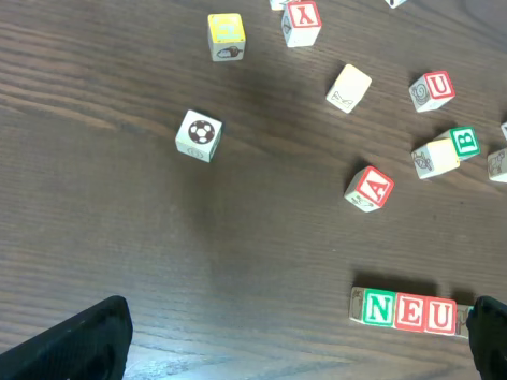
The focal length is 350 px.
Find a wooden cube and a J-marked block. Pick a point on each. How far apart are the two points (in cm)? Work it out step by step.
Wooden cube: at (198, 139), depth ≈ 28.9 cm
J-marked block: at (372, 186), depth ≈ 31.8 cm
Offset across the image ≈ 15.5 cm
Depth offset = 31.8 - 28.9 = 2.9 cm
Straight-line distance = √(offset across the image² + depth offset²) = √(15.5² + 2.9²) = 15.8 cm
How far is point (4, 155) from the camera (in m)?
0.280
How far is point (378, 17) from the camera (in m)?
0.400
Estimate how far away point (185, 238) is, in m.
0.299
